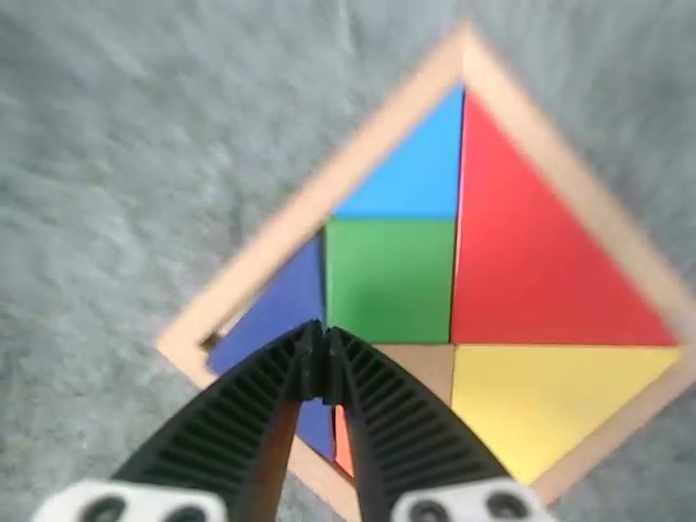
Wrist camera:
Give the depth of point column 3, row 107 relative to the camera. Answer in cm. 13.5 cm
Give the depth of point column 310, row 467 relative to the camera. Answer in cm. 15.0 cm
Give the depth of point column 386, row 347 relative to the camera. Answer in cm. 14.2 cm
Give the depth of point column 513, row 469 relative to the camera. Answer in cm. 15.2 cm
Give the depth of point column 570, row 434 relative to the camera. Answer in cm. 15.0 cm
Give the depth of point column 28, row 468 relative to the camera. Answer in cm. 15.6 cm
